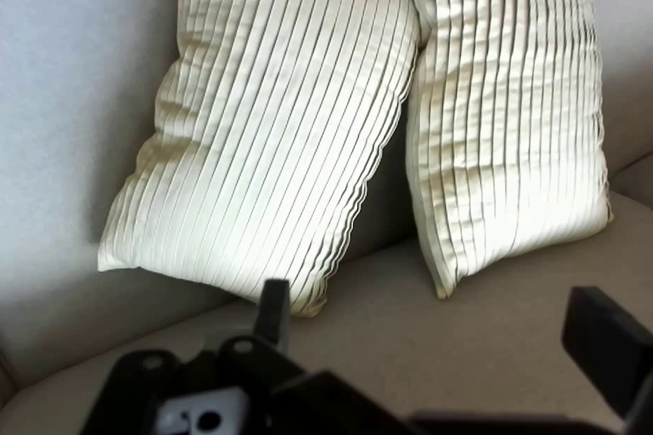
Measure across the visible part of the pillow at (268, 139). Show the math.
Real size: about 24.7 cm
Edge pixels: (156, 102), (372, 173)
Size in the image = sqrt((372 - 156)^2 + (173 - 102)^2) = 227 px
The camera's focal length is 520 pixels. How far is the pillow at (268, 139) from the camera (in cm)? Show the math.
Depth = focal length * real size / size in the image = 520 * 24.7 / 227 = 56.6 cm
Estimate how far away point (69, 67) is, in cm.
56.9
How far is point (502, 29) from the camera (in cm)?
54.4
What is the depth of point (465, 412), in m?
0.489
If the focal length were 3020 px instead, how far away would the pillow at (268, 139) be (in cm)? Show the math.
Depth = focal length * real size / size in the image = 3020 * 24.7 / 227 = 328.6 cm
